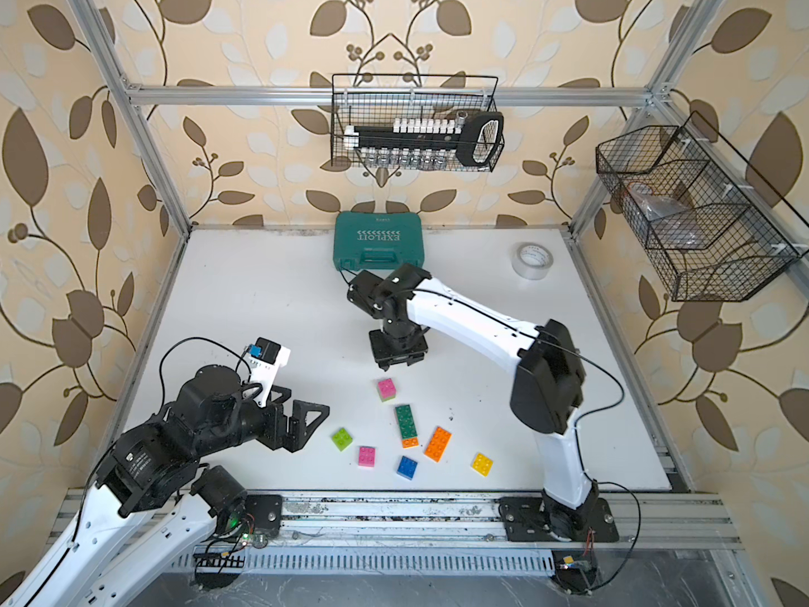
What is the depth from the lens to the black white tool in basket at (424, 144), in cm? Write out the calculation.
Edge pixels: (423, 118), (425, 169)
Real size ≈ 11.2 cm
Size in pixels = √((425 − 423)² + (169 − 118)²) = 51 px
Focal length ≈ 410 px
Depth = focal length × real size / size in pixels = 410 × 11.2 / 51 = 90.0 cm
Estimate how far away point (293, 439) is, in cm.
57.4
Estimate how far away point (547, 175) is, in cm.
112.3
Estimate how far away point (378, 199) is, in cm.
118.6
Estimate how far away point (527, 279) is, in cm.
112.0
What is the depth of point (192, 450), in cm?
49.2
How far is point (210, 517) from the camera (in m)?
0.627
